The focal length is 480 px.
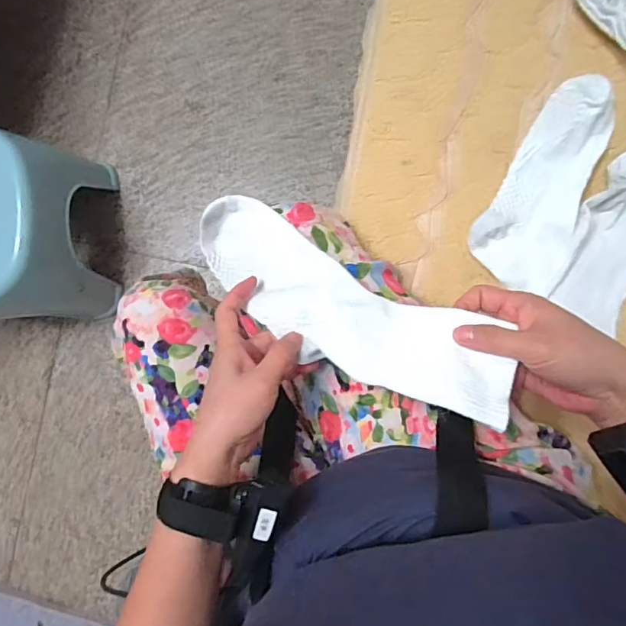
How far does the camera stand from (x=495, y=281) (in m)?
0.49

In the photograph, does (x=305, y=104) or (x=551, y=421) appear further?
(x=305, y=104)

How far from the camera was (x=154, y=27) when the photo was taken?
3.175ft

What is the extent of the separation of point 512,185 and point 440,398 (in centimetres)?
25.5

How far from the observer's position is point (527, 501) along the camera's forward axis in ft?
1.12

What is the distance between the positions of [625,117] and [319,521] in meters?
0.48

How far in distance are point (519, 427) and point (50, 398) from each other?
0.92 meters

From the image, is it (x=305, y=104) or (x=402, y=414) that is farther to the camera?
(x=305, y=104)

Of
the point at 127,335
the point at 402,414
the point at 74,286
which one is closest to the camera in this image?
the point at 402,414

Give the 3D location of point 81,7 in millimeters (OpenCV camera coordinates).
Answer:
(-478, -628, 969)

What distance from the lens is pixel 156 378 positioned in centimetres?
46.5

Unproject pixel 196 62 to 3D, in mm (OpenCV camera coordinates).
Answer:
(-237, -504, 965)

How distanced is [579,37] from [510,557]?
19.38 inches

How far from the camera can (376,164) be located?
1.720ft

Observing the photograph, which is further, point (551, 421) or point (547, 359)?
point (551, 421)

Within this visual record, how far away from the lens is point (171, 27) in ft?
3.18

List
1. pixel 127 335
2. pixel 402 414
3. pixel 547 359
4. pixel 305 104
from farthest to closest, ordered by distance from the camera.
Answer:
pixel 305 104 > pixel 127 335 > pixel 402 414 > pixel 547 359

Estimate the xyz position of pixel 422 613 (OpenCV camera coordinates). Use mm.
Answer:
(52, 143, 235)

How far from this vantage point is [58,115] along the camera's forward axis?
3.156 feet

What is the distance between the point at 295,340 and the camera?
396 mm

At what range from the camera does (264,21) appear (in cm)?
95.3

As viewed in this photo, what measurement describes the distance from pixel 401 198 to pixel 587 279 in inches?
7.74

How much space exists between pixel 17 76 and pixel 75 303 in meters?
0.56
